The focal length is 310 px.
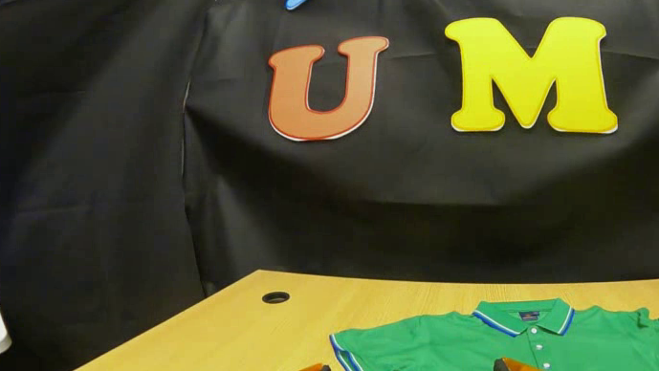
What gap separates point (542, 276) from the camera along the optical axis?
1.576ft

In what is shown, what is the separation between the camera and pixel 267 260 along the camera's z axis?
2.473 ft

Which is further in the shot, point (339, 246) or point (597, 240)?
point (339, 246)

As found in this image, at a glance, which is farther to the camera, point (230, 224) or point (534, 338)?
point (230, 224)

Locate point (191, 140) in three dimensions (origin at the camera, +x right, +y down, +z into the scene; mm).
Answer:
(-404, -152, 817)

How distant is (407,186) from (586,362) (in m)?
0.47

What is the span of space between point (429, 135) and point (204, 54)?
0.72 meters

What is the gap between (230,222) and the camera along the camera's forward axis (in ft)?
2.58

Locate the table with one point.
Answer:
[204, 356]

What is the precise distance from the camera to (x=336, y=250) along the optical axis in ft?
2.21

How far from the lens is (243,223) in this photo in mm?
770

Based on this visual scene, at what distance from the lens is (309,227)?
2.290ft

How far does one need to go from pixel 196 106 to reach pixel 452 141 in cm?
69.9

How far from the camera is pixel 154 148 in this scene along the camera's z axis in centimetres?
72.9

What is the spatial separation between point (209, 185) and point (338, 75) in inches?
18.18

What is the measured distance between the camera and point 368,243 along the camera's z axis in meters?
0.64

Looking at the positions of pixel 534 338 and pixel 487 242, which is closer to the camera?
pixel 534 338

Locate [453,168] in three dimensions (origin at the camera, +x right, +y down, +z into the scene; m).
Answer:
(0.233, -0.039, 0.545)
